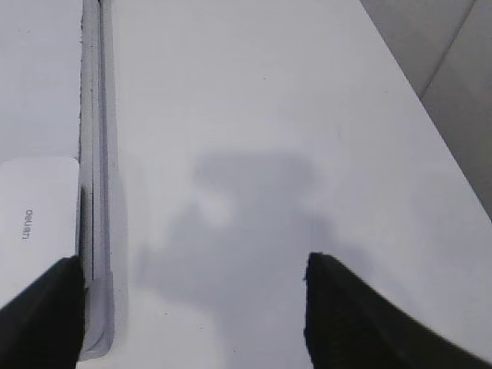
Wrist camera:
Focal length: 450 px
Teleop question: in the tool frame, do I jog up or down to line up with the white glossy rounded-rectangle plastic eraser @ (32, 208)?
down
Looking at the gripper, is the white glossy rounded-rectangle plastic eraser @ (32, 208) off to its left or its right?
left
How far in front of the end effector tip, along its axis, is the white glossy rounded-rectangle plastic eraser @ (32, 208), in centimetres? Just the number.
18.0
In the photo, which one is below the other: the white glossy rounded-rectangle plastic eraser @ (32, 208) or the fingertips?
the fingertips
